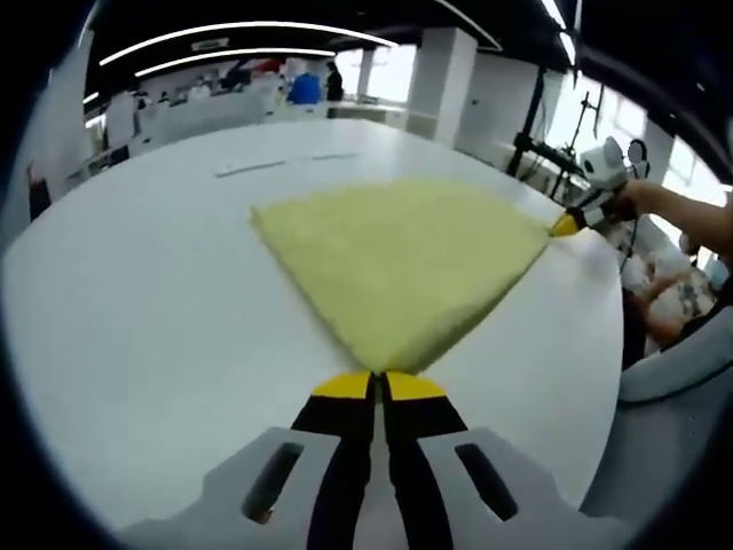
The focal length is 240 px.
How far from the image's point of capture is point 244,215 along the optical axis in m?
0.236

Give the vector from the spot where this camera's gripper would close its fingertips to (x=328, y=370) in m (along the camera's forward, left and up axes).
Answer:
(0.003, 0.025, -0.007)

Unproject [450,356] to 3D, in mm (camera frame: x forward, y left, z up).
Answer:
(146, -48, -57)

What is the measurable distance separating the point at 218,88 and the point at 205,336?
21.317 feet

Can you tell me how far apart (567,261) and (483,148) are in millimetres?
4846

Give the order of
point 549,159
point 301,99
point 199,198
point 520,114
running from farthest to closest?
point 520,114 > point 301,99 > point 549,159 > point 199,198

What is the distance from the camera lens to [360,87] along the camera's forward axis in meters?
4.954

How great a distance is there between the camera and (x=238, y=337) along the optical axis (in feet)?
0.430

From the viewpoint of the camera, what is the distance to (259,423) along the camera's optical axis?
0.313 feet

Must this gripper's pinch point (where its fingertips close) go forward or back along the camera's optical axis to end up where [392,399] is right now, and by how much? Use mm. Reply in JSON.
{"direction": "back", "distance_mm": 39}

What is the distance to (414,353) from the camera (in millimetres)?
140

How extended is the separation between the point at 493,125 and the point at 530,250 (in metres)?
4.879

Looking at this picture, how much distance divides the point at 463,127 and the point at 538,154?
4.518 metres

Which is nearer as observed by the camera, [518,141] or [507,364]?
[507,364]

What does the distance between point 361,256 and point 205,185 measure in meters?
0.290

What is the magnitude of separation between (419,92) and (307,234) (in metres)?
4.690

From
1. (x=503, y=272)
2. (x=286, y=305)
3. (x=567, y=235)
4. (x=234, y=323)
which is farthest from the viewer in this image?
(x=567, y=235)

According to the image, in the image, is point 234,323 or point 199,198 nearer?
point 234,323

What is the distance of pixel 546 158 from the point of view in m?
0.640

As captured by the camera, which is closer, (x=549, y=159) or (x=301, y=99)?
(x=549, y=159)

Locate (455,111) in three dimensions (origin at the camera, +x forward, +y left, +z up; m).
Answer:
(3.607, -1.443, 2.871)

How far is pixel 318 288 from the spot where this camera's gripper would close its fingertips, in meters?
0.072

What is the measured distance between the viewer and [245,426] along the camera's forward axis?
92mm

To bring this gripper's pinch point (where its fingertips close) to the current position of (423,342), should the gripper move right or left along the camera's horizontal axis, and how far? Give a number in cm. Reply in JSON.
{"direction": "right", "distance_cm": 3.2}

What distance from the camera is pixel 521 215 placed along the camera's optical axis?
35.5 centimetres

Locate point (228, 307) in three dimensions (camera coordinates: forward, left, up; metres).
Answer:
(0.146, 0.103, -0.027)

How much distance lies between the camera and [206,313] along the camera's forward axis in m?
0.137
